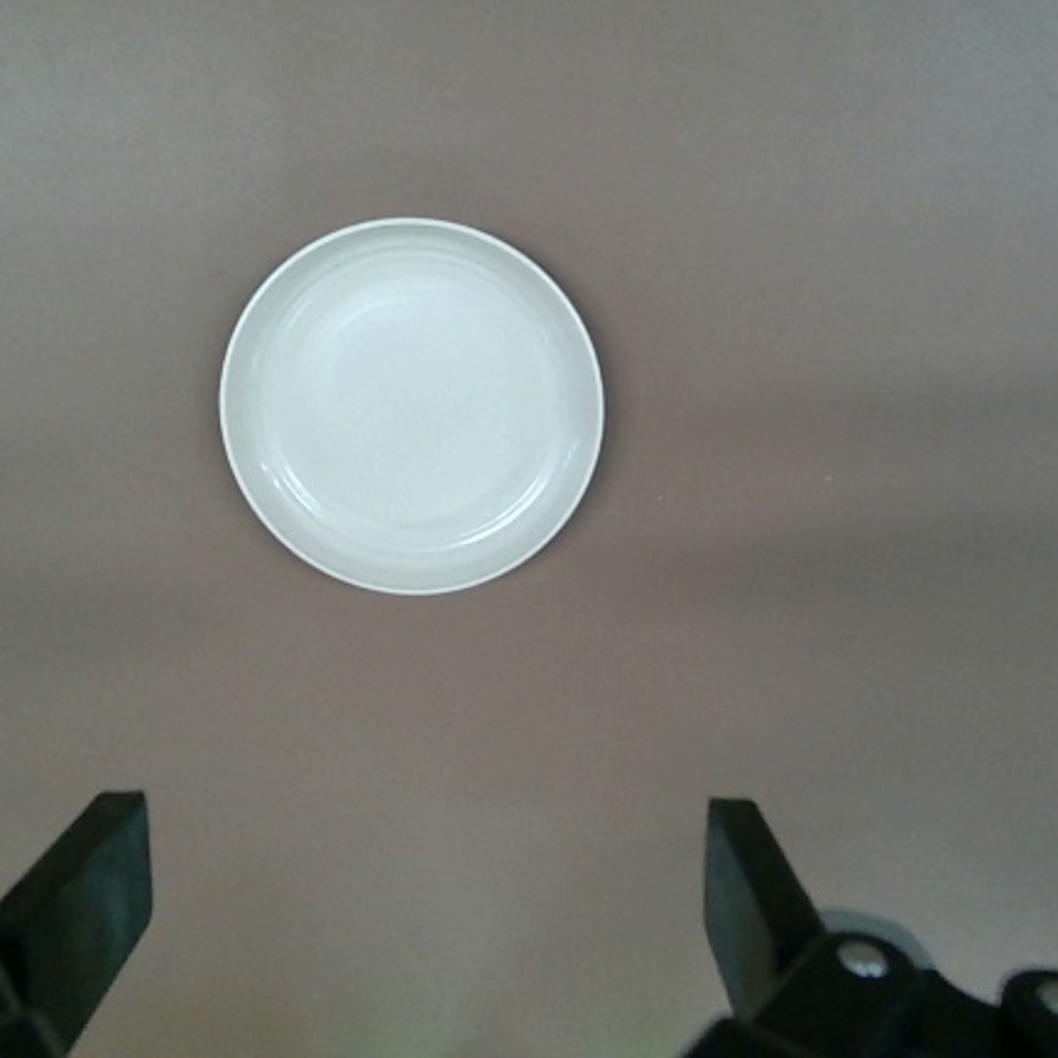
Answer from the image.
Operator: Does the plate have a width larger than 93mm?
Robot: Yep.
